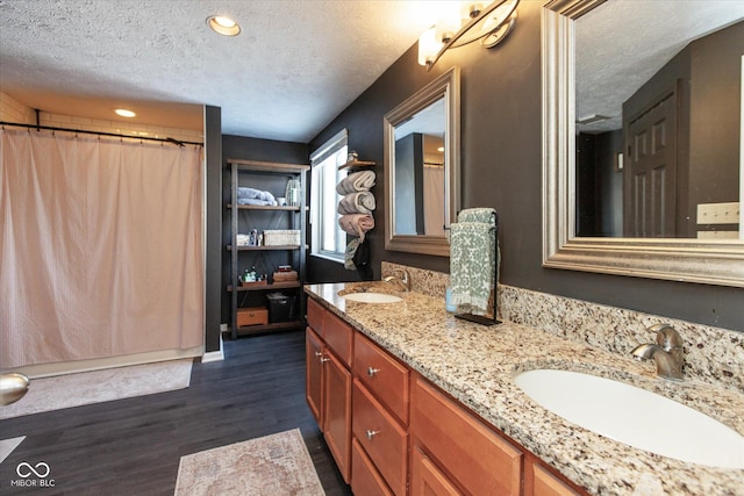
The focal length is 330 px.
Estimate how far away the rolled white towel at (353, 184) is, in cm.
238.5
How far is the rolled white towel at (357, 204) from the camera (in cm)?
238.7
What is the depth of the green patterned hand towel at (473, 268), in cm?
121.9
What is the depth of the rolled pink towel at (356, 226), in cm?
241.0
